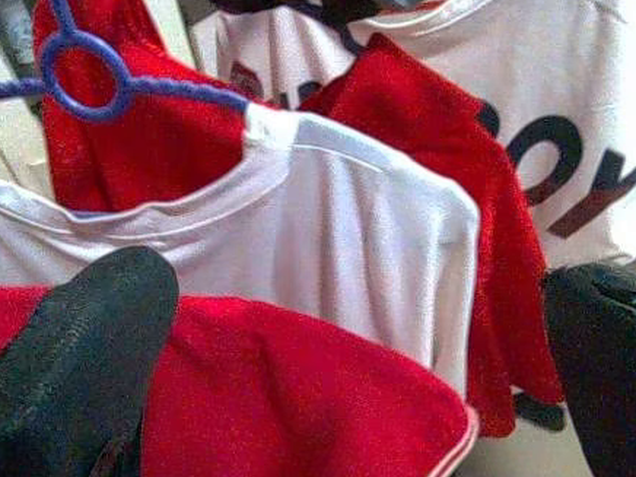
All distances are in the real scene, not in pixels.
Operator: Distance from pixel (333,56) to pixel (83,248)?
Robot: About 27.4 cm, straight-line.
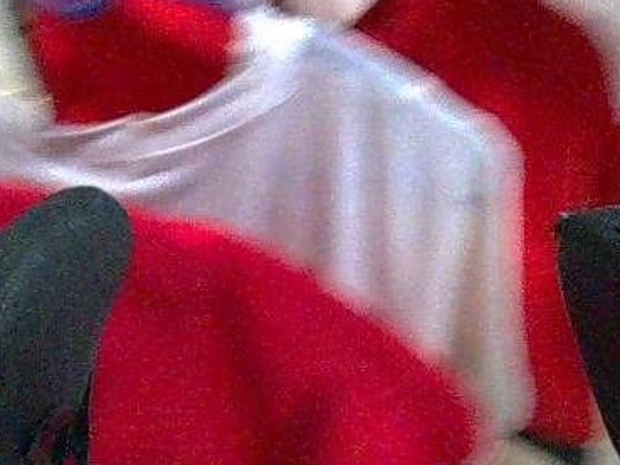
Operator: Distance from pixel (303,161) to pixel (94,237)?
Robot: About 19.0 cm, straight-line.
